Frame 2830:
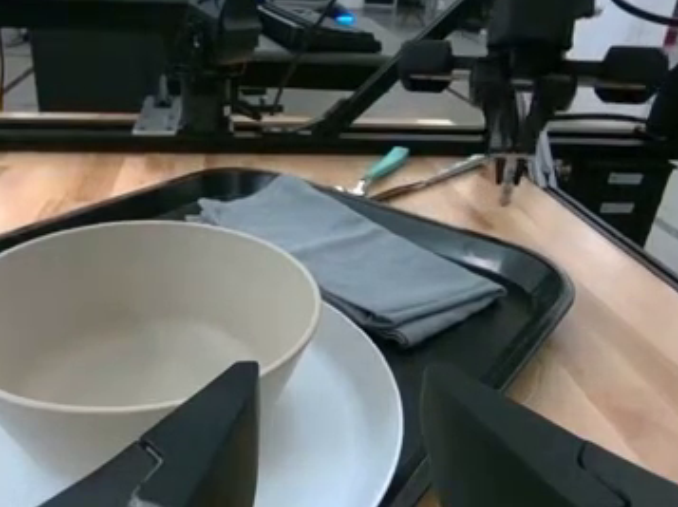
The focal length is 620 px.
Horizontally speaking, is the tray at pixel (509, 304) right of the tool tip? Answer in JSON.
{"value": true}

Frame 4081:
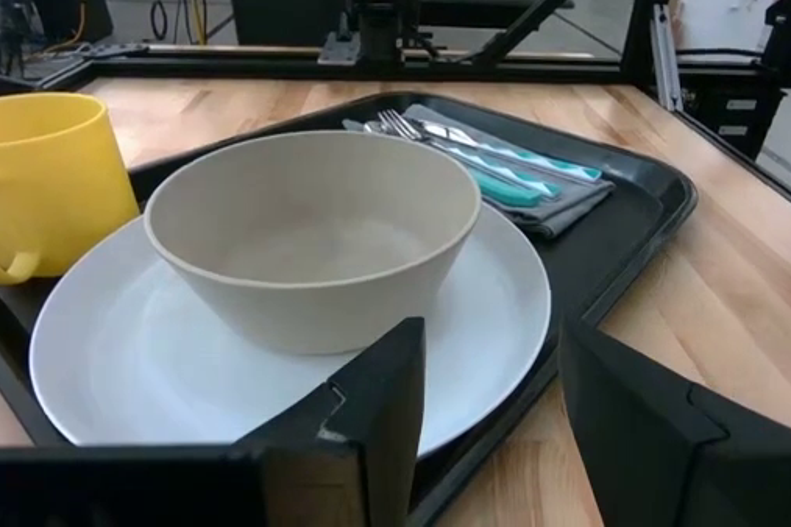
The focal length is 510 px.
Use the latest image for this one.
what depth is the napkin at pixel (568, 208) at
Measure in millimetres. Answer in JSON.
{"value_mm": 388}

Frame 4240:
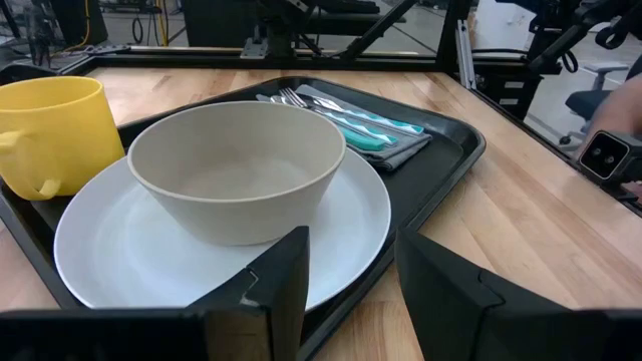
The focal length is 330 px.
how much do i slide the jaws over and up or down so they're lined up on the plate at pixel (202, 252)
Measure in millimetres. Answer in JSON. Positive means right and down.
{"right_mm": -104, "down_mm": 79}

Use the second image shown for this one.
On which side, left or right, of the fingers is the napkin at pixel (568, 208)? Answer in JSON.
{"value": "right"}

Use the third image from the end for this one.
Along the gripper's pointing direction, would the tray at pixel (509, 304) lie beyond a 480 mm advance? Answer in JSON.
{"value": false}

